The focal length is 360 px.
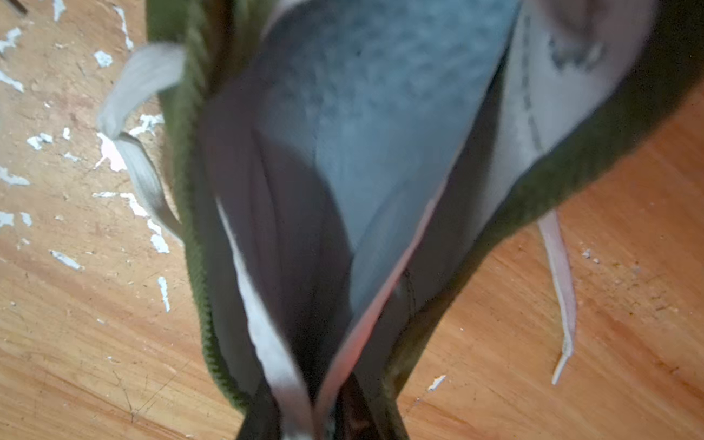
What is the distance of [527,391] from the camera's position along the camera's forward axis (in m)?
0.22

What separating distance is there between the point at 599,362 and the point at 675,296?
1.85 inches

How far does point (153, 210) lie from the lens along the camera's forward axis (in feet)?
0.49

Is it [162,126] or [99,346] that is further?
[99,346]

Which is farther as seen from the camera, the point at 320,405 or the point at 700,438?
the point at 700,438

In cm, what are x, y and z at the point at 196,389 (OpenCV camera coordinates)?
(-8.6, 8.6, 19.9)

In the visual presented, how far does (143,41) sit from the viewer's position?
0.12 meters

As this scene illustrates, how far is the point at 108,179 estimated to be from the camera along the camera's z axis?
0.14m

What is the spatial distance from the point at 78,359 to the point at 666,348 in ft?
1.01

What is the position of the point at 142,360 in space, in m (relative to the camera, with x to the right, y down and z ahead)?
(-0.111, 0.069, 0.187)

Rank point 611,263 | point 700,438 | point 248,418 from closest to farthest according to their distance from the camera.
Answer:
point 248,418
point 611,263
point 700,438

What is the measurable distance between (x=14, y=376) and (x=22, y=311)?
4.4 centimetres

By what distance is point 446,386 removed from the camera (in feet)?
0.70

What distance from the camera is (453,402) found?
0.721 feet

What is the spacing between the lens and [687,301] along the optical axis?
0.20 meters

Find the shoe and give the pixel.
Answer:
(643, 122)

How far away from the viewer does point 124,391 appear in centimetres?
19.5

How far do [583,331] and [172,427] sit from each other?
0.747 ft
